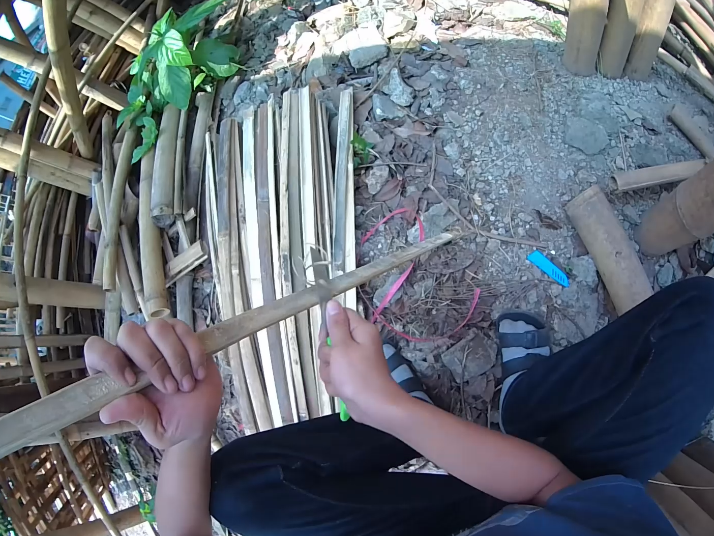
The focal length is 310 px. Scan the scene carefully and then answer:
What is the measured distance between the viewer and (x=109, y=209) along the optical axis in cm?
78.5

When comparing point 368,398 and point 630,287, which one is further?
point 630,287

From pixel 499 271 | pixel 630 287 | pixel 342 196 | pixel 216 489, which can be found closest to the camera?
pixel 216 489

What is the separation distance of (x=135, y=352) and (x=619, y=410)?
436mm

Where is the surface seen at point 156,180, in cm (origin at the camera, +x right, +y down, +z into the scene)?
(-59.2, -26.4, 76.1)

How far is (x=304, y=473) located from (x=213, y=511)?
0.121m

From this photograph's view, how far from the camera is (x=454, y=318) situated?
23.69 inches

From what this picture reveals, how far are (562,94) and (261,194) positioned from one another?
2.528 feet

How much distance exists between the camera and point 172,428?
171mm

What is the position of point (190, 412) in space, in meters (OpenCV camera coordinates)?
(-0.120, 0.100, 0.183)

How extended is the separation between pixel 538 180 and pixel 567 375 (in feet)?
1.365

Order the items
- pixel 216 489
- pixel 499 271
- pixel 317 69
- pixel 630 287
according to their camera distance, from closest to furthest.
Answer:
pixel 216 489 → pixel 630 287 → pixel 499 271 → pixel 317 69

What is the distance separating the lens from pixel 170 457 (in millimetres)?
205

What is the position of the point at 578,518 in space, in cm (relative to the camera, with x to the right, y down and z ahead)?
(17.6, 20.0, 14.0)

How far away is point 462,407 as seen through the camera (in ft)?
1.846

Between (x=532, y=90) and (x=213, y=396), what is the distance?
840 mm

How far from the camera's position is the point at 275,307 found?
11.00 inches

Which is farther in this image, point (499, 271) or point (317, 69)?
point (317, 69)

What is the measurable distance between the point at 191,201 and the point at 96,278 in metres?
0.493

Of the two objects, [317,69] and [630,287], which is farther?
[317,69]

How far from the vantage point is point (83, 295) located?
114.5 cm

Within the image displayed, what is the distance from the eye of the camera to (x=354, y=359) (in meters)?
0.270

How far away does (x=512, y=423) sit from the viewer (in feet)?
1.487
